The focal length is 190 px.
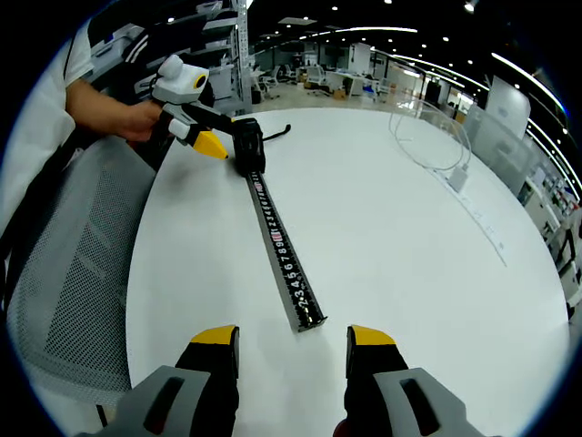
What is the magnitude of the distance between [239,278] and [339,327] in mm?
110

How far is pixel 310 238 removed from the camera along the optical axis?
22.2cm

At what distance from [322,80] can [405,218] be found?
5016 mm

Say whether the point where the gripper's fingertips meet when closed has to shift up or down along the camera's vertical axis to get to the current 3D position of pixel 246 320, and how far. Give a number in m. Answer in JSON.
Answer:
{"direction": "down", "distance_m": 0.020}

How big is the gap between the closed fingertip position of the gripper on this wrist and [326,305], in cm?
5.5

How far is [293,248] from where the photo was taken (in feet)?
0.66

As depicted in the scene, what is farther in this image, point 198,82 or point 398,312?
point 198,82

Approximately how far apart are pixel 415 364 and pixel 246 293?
0.612ft

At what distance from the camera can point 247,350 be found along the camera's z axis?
144 mm

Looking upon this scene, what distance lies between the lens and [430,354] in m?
0.13

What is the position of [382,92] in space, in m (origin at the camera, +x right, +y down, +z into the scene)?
(2.257, -3.558, 3.584)

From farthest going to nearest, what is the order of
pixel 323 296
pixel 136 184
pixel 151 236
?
pixel 136 184 > pixel 151 236 > pixel 323 296

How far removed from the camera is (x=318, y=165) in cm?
32.0

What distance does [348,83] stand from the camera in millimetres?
3354

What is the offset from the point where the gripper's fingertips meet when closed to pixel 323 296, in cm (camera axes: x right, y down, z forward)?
(2.4, 0.1, 5.3)

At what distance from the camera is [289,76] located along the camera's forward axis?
400.7 centimetres

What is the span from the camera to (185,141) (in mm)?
199

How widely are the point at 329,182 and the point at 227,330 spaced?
10.00 inches

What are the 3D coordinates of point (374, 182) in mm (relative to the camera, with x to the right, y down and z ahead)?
(134, -82, 296)

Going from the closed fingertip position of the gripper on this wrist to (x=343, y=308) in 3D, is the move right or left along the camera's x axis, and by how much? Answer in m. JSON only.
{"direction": "right", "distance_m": 0.043}

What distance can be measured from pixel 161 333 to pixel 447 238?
1.278 feet

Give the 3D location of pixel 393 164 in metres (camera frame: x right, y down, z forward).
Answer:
(0.205, -0.139, 0.342)

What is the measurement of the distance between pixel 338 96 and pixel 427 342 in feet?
15.34

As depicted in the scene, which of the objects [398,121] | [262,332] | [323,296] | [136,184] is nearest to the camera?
[262,332]

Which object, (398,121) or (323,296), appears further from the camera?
(398,121)

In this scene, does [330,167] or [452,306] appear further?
[330,167]

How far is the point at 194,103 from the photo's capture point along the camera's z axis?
0.24 m
